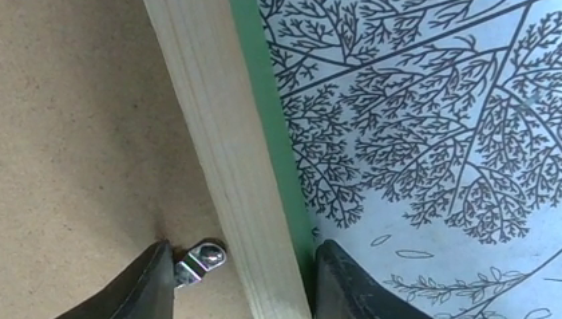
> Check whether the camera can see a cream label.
No.
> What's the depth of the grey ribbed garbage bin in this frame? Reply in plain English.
I can't answer that: there isn't a grey ribbed garbage bin in the photo.
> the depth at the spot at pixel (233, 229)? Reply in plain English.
The depth of the spot at pixel (233, 229) is 13.8 centimeters.
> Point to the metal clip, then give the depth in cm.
(200, 256), 15.9 centimeters
